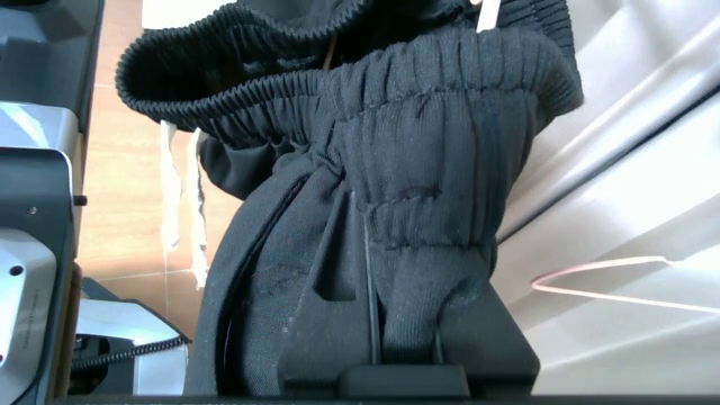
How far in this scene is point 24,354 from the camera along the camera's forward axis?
0.24m

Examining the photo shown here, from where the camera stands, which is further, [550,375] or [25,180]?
[550,375]

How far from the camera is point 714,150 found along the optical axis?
1.726 ft

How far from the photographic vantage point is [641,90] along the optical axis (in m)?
0.57

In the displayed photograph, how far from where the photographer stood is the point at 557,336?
81.1 centimetres

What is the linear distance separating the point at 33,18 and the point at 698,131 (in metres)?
0.86

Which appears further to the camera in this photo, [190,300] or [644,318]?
[190,300]

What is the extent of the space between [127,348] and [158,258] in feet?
1.27

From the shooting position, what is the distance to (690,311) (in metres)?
0.57

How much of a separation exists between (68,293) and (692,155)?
808mm

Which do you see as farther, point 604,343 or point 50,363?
point 604,343

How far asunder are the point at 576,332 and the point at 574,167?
0.35 m

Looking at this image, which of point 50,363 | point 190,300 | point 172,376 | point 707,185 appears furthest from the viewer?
point 190,300

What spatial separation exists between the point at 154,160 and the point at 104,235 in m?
0.31

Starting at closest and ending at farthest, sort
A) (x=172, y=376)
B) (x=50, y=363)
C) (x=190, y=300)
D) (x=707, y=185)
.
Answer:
(x=50, y=363), (x=707, y=185), (x=172, y=376), (x=190, y=300)

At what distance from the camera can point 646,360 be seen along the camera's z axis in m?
0.64

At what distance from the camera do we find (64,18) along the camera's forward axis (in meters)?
0.37

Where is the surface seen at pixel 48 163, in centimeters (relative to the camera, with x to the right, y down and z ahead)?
(-26.5, -3.4, 30.7)

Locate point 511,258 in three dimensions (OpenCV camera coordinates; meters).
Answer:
(0.385, 0.137, 0.907)

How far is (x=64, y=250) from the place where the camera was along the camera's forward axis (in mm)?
292

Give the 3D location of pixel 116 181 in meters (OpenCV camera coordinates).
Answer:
(-0.780, -0.070, 1.159)

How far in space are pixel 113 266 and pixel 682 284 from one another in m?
1.31

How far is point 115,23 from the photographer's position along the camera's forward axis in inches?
59.15
